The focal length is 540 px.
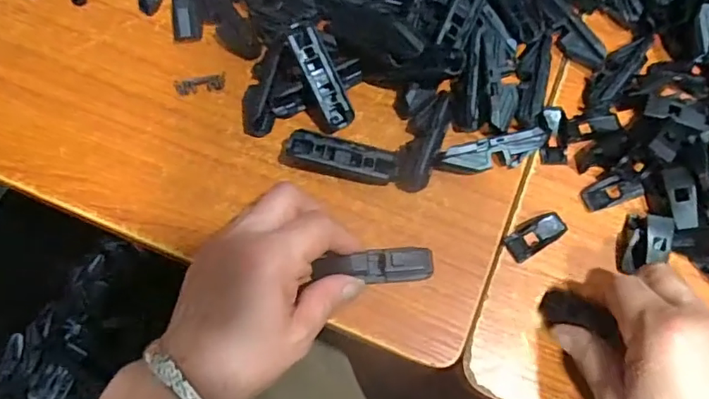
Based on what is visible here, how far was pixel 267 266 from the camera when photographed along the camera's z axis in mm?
276

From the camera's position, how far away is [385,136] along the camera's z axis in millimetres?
384

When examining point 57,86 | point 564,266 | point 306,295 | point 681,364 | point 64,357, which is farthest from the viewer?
point 64,357

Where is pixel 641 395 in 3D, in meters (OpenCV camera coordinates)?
(0.137, 0.094, 0.258)

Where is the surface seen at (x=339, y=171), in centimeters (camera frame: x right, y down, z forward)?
(-1.0, -1.9, 36.1)

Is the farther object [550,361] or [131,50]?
[131,50]

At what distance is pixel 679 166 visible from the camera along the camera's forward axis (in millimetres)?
356

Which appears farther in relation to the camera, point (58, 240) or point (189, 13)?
point (58, 240)

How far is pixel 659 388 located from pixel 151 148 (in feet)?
1.10

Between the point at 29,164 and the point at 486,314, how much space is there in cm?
32.5

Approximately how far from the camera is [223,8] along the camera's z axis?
0.41 m

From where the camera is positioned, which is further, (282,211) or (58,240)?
(58,240)

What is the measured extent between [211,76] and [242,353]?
0.709ft

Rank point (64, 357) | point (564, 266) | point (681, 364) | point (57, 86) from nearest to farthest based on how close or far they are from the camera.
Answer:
1. point (681, 364)
2. point (564, 266)
3. point (57, 86)
4. point (64, 357)

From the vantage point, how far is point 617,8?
0.41m

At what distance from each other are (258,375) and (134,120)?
215 mm

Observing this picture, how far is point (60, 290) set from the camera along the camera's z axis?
85.1cm

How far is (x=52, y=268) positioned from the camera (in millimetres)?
851

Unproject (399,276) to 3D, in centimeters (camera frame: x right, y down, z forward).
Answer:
(2.8, 4.9, 34.1)

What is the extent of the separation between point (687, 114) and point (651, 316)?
0.18 m

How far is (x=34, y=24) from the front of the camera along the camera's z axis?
0.42 metres

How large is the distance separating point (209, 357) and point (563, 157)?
267 mm

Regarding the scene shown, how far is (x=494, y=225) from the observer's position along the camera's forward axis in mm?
362
